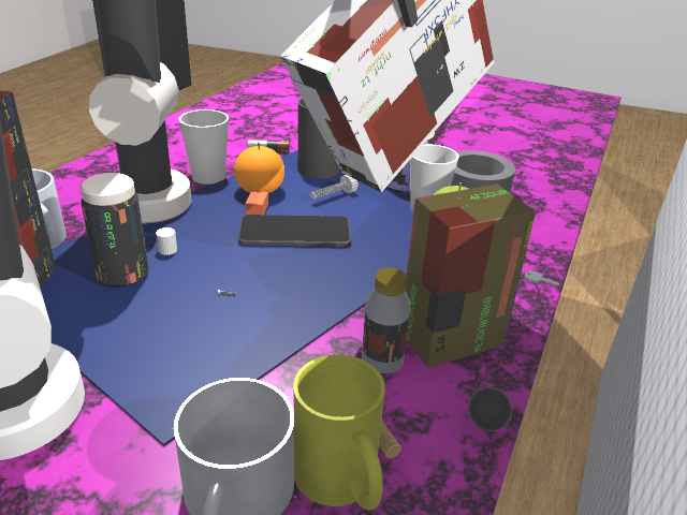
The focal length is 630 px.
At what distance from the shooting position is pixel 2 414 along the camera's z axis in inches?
20.69

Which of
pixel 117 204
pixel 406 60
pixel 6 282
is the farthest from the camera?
pixel 117 204

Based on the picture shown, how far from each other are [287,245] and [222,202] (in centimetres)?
15.7

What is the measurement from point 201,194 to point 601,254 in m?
1.887

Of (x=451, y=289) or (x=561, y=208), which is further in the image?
(x=561, y=208)

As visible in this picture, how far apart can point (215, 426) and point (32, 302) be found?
0.177 meters

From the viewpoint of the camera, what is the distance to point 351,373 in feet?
1.693

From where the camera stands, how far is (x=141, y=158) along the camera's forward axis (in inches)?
32.76

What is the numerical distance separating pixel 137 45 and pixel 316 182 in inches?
13.45

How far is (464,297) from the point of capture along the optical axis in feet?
2.014

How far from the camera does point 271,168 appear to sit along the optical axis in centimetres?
90.9

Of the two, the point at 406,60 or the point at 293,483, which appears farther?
the point at 406,60

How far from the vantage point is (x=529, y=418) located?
1.670 meters

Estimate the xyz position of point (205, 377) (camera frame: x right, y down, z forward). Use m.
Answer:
(-0.136, 0.118, 0.619)

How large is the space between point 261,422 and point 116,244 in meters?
0.292

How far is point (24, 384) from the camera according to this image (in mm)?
531

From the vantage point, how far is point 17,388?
527 mm

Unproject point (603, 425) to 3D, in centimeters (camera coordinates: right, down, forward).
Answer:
(58.6, 37.8, 140.9)

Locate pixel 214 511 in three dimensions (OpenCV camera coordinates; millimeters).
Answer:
(-88, 173, 426)

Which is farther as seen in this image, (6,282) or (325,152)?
(325,152)

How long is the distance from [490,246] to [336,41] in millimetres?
233

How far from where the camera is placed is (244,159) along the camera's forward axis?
0.911 meters

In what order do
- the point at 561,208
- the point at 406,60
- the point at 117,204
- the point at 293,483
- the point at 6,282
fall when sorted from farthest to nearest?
the point at 561,208
the point at 117,204
the point at 406,60
the point at 293,483
the point at 6,282
